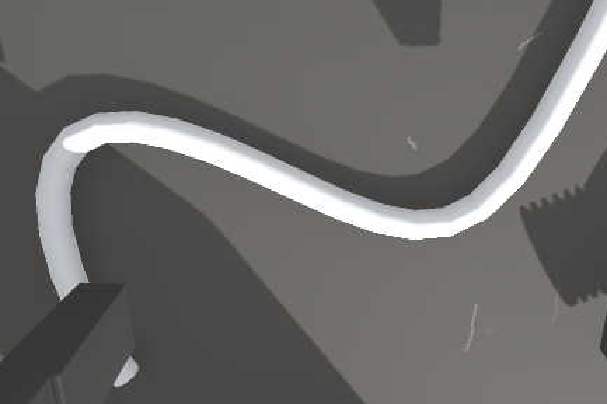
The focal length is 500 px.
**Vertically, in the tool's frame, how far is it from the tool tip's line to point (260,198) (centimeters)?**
up: 0.9

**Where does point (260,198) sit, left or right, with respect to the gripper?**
left

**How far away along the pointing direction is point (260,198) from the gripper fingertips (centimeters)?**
3.4

